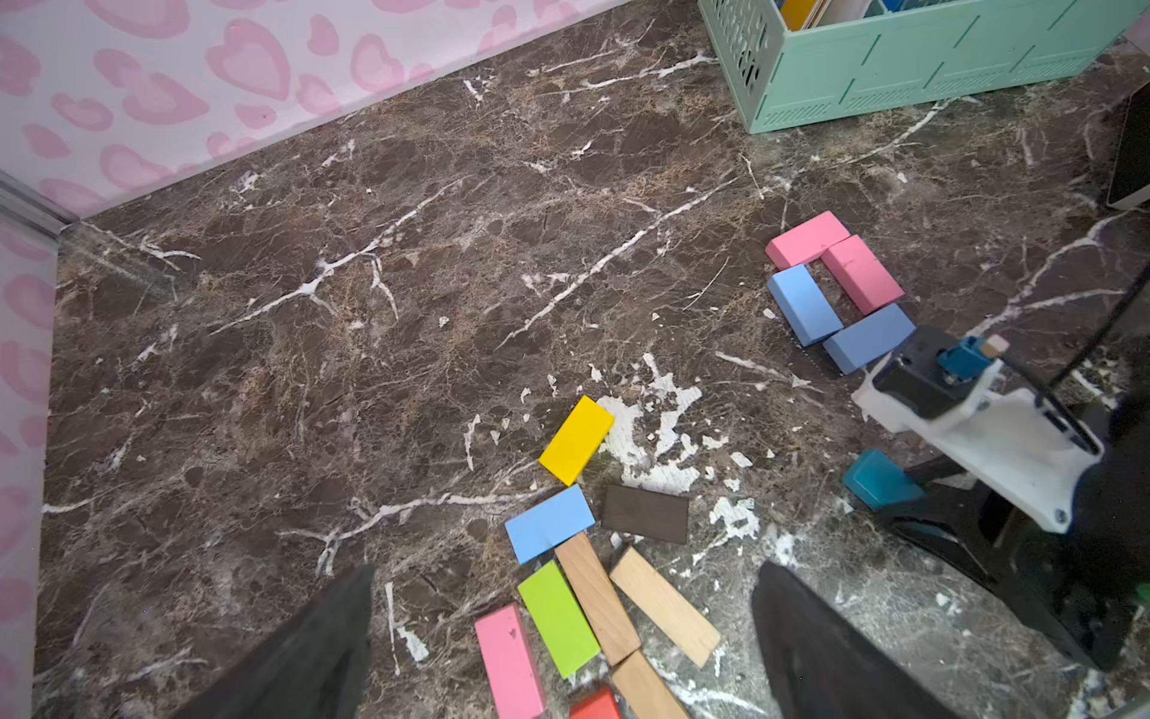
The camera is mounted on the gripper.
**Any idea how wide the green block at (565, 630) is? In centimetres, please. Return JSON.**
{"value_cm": 3.1}

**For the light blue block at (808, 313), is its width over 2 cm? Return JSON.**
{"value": true}

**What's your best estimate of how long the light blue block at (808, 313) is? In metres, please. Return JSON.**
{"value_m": 0.061}

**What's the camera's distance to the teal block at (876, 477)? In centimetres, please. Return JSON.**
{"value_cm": 28.1}

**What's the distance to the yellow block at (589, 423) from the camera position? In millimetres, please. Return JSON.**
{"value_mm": 310}

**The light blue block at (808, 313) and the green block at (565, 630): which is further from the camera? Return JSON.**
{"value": "light blue block"}

